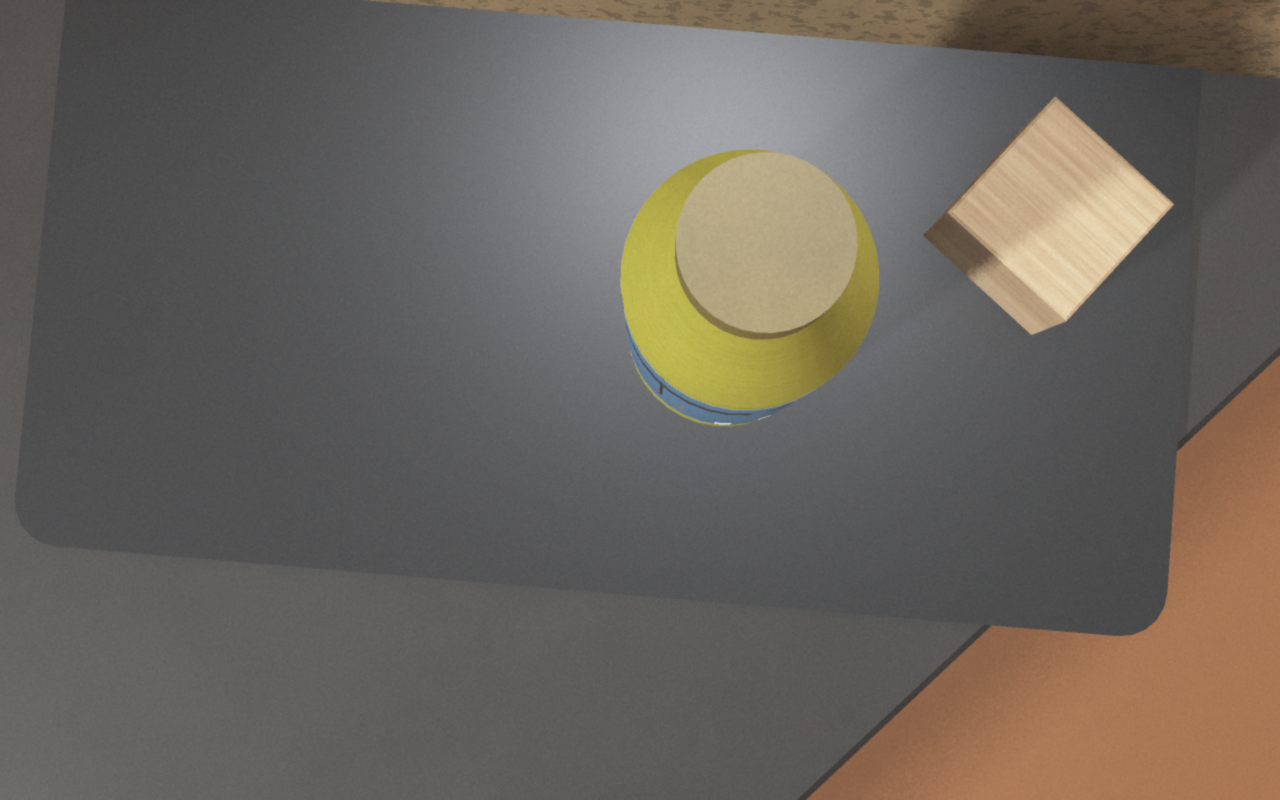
**Question:** The bottle at 746,285 — depth? Roughly is fine.
**Answer:** About 277mm.

**Question:** distance from the block at 1048,219 to the bottle at 746,285? Roughly is fine.
**Answer:** About 143mm.

**Question:** closer to camera: the point at 839,355 or the point at 73,11?
**Answer:** The point at 839,355.

**Question:** Measured from the camera, is the point at 824,373 farther than the block at 1048,219? Return a boolean.
**Answer:** False

